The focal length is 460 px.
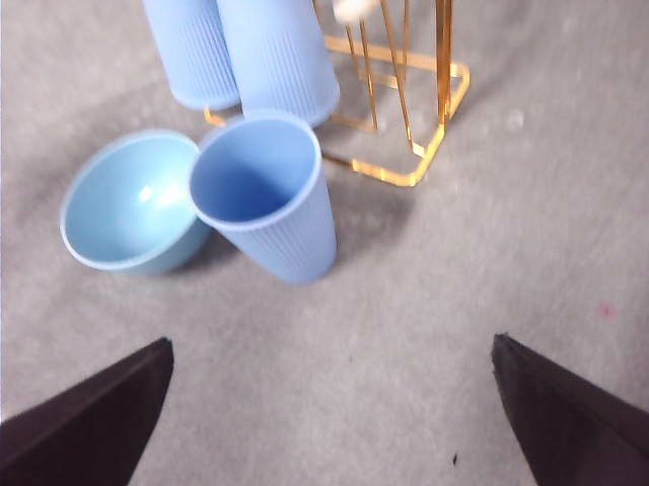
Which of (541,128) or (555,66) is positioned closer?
(541,128)

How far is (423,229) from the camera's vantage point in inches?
13.68

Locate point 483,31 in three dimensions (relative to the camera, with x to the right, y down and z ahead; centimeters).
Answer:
(14.1, -19.7, 43.2)

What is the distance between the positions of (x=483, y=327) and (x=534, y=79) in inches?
8.92

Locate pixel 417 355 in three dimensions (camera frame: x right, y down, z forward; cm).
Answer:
(5.6, 7.6, 30.3)

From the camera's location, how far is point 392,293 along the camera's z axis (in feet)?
1.076

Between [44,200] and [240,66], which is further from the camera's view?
[44,200]

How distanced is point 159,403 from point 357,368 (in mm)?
208

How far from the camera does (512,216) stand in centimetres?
33.6

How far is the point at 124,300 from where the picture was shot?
37.5cm

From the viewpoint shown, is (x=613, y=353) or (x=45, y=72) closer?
(x=613, y=353)

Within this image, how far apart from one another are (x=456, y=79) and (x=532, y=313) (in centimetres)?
22.3

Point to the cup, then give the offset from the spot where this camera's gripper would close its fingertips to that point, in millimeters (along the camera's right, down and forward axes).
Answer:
(269, 193), offset (-48, -65, 214)

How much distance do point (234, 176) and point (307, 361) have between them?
0.137 metres

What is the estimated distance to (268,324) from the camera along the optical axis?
337mm

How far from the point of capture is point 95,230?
0.372 m

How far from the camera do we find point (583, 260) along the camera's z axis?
12.17 inches

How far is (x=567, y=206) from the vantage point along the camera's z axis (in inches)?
13.03
